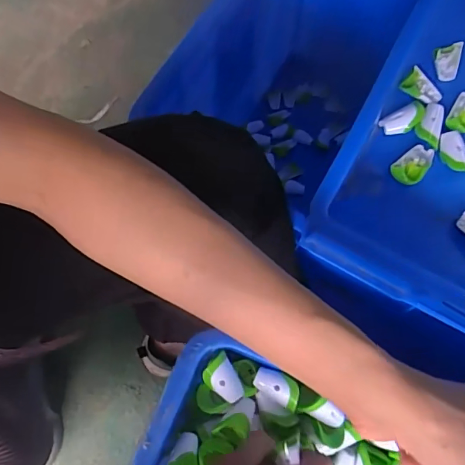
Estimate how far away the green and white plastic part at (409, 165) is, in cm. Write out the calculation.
Opposite edges: (396, 181), (433, 150)
True span ~ 4.9 cm
Span in the image = sqrt((433 - 396)**2 + (181 - 150)**2) = 48 px
Focal length ~ 430 px
Depth = focal length * true span / span in the image = 430 * 4.9 / 48 = 43.9 cm
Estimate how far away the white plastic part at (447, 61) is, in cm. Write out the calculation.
Opposite edges: (455, 42), (446, 81)
True span ~ 4.4 cm
Span in the image = sqrt((455 - 446)**2 + (81 - 42)**2) = 40 px
Depth = focal length * true span / span in the image = 430 * 4.4 / 40 = 47.3 cm
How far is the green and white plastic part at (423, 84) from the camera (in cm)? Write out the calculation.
Opposite edges: (407, 75), (440, 100)
True span ~ 4.5 cm
Span in the image = sqrt((440 - 407)**2 + (100 - 75)**2) = 41 px
Depth = focal length * true span / span in the image = 430 * 4.5 / 41 = 47.2 cm
